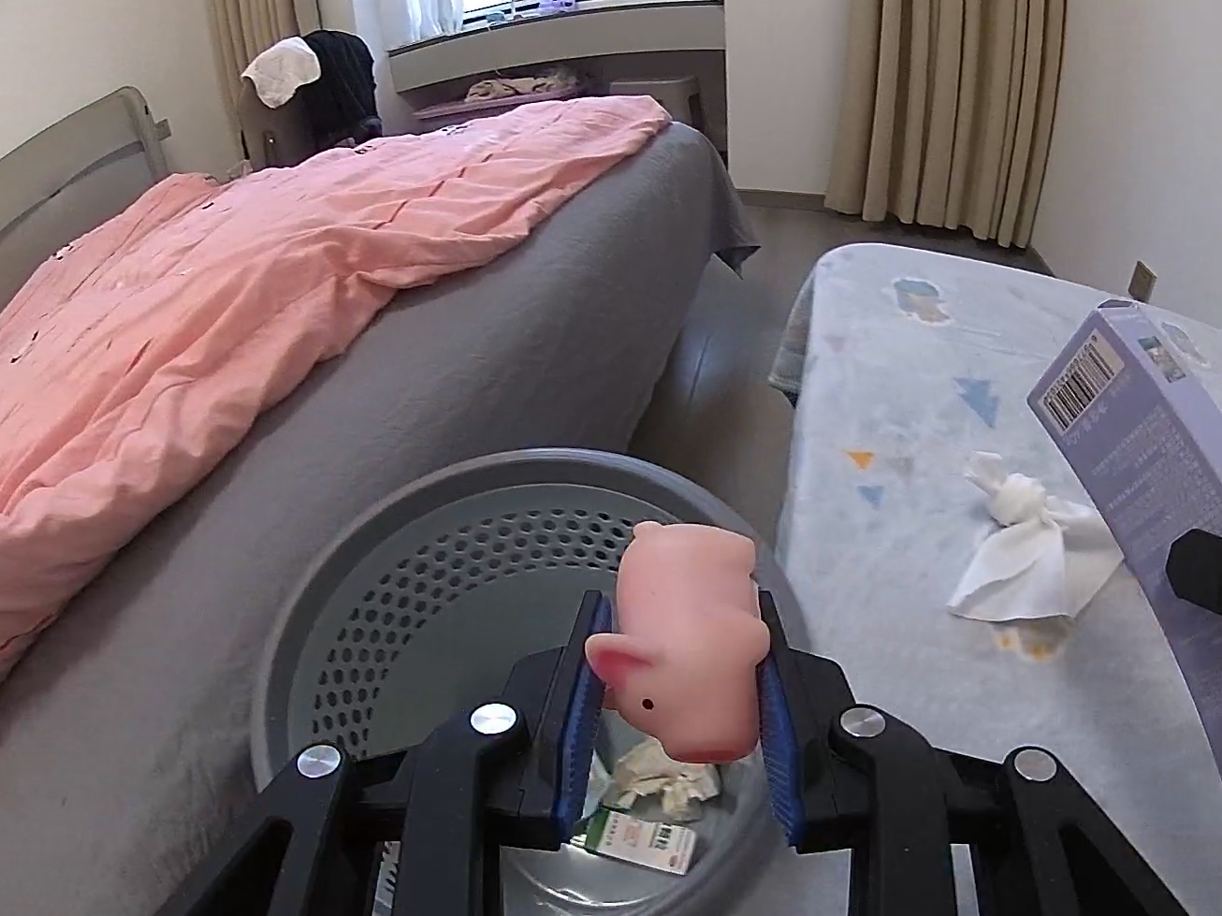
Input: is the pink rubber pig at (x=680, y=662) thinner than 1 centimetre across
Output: No
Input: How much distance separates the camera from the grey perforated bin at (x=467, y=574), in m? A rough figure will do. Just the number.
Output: 0.35
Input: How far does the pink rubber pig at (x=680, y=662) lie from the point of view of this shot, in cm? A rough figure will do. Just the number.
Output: 9
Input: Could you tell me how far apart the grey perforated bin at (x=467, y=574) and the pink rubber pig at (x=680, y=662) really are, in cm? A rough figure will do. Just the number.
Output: 29
